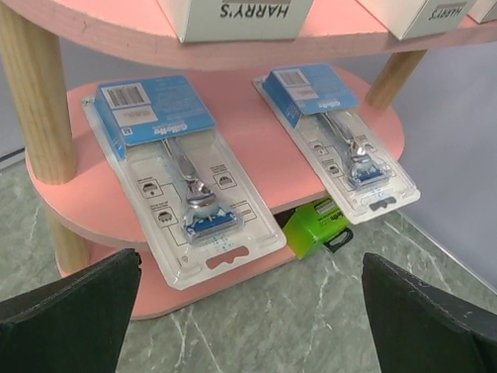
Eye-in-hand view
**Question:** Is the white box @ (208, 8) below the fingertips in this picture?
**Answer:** no

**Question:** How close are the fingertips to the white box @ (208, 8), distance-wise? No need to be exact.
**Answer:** ~10cm

